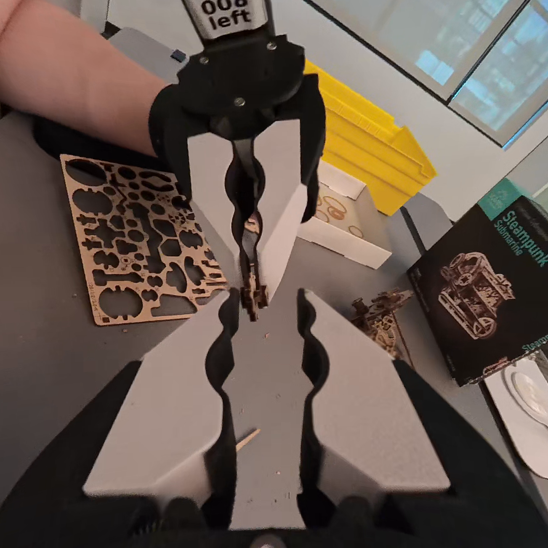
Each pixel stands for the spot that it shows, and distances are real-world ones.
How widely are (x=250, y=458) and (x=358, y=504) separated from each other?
0.188 meters

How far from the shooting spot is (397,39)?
270.4 cm

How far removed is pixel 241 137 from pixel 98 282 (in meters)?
0.149

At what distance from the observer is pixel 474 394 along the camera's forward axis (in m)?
0.397

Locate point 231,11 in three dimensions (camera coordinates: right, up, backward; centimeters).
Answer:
(-2.3, 13.5, -20.1)

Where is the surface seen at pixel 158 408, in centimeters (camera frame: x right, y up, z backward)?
(-2.7, -3.2, -7.5)

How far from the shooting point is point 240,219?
18.4cm

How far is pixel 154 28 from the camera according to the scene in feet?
8.257

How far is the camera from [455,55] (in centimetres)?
276.8

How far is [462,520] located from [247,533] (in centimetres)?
3.7

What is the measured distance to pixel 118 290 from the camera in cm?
26.2

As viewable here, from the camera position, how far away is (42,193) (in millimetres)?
295

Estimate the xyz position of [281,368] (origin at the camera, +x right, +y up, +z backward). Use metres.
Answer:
(0.006, -0.085, -0.285)

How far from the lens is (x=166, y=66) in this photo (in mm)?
614

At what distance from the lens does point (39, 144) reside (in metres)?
0.335
